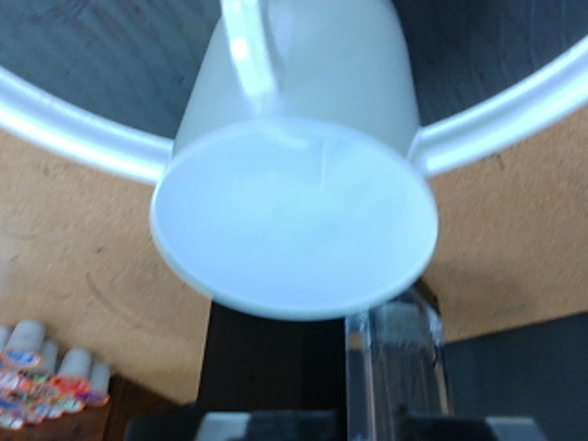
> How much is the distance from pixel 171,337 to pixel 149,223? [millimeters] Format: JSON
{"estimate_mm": 245}
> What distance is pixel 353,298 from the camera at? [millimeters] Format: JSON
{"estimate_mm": 167}
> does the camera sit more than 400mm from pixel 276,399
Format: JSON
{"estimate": true}
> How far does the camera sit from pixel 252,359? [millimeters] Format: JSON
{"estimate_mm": 532}
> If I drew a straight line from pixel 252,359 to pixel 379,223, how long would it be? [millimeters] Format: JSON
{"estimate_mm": 387}
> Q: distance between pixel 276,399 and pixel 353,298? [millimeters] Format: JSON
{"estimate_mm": 355}
